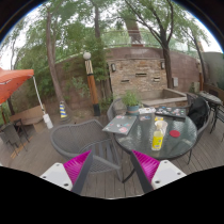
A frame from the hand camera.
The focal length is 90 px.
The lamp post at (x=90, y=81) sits 8.9 ft from the camera.
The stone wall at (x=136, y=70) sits 11.1 ft from the camera.
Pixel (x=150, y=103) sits 7.1 ft from the camera.
